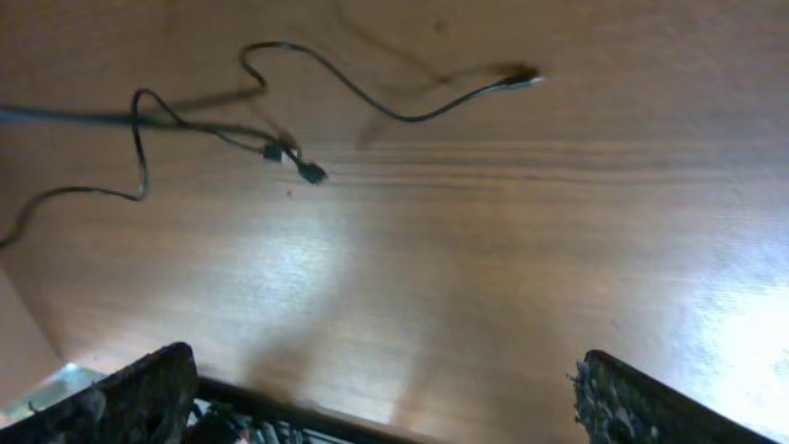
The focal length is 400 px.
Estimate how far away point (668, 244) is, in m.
0.261
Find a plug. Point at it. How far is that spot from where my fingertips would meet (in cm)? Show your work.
Where the fingertips would meet: pixel (390, 368), depth ≈ 9.5 cm
Plug: pixel (311, 172), depth ≈ 36.1 cm
Ahead = object depth - fingertip depth = 36.1 - 9.5 = 26.6 cm
Right of the fingertips ≈ -7.2 cm
Down from the fingertips ≈ -7.9 cm
Straight-line distance = √(ahead² + right² + down²) = √(26.6² + (-7.2)² + (-7.9)²) = 28.7 cm
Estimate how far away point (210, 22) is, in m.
0.340
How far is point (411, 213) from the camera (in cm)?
33.4
